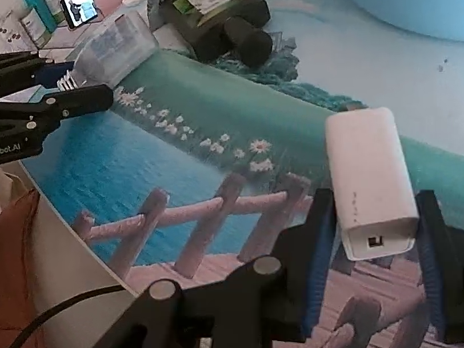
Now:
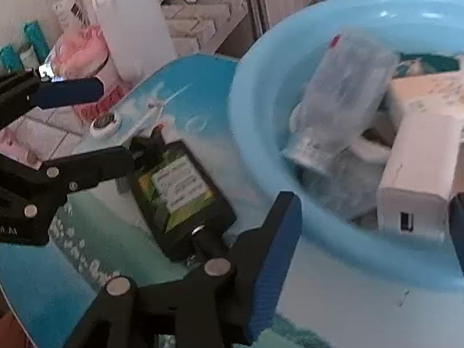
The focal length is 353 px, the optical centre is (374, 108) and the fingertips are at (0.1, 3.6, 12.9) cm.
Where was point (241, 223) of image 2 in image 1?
[276, 23]
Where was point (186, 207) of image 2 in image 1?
[220, 7]
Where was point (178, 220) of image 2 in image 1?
[211, 15]
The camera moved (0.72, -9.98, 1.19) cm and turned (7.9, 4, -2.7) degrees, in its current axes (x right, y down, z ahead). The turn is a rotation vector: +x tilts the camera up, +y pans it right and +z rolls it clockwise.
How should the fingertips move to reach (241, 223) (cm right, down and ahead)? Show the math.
In image 1: (276, 23)
Lens distortion: too large to triangulate
Depth: about 20.3 cm
Right of the camera: about -8.4 cm
Down from the camera: about 7.2 cm
From the fingertips = (right, down, depth) - fingertips = (-8.4, 7.2, 20.3) - (0.1, 3.6, 12.9) = (-8.5, 3.6, 7.4) cm
Is that point where the fingertips would close? no
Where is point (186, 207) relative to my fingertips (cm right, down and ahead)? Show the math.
In image 1: (220, 7)
Lens distortion: too large to triangulate
Depth: about 18.6 cm
Right of the camera: about -11.4 cm
Down from the camera: about 6.0 cm
From the fingertips = (right, down, depth) - fingertips = (-11.4, 6.0, 18.6) - (0.1, 3.6, 12.9) = (-11.5, 2.4, 5.7) cm
Is that point where the fingertips would close? no
